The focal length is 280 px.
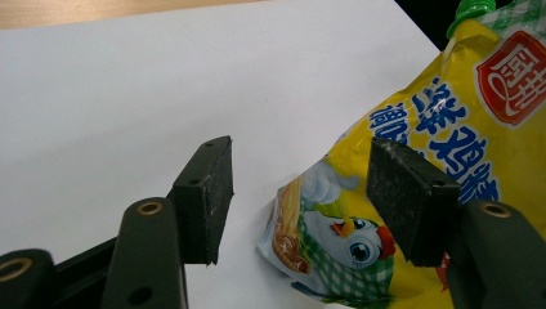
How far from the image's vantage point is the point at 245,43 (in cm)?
31.4

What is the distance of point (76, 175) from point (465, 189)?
22.3cm

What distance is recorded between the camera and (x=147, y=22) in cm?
26.8

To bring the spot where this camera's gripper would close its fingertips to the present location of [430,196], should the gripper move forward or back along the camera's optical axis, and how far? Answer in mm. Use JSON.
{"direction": "back", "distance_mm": 42}

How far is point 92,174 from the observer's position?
18.7 cm

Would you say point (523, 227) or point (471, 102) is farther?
point (471, 102)

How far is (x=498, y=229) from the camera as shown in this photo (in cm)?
5.9

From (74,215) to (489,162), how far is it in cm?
22.4

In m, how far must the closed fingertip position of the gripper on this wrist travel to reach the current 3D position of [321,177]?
0.060

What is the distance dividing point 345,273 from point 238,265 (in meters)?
0.081

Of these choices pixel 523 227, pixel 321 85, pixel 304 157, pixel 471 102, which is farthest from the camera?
pixel 321 85

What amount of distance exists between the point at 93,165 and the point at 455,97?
220 millimetres

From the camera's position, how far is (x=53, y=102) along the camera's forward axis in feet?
0.650

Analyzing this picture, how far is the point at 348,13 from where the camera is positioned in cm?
45.0

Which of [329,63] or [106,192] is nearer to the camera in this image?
[106,192]

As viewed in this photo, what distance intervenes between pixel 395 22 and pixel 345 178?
1.558ft

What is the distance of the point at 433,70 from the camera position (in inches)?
6.27

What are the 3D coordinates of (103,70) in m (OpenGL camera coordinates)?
(-0.138, 0.069, -0.226)

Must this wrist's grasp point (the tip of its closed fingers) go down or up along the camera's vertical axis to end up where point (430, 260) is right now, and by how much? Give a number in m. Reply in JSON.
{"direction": "down", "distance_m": 0.027}

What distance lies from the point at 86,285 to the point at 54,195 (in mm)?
149

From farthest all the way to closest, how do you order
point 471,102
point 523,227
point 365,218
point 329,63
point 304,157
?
point 329,63 > point 304,157 > point 365,218 > point 471,102 > point 523,227

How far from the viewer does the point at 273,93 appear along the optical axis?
296mm

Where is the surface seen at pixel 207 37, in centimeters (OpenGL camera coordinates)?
(-6.9, 12.3, -29.3)

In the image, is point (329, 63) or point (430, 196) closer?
point (430, 196)

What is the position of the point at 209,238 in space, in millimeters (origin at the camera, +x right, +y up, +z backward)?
(-17, -23, -76)

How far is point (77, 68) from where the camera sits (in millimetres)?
218

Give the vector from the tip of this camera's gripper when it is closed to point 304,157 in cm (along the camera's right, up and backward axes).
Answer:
(2.1, -0.1, -16.1)
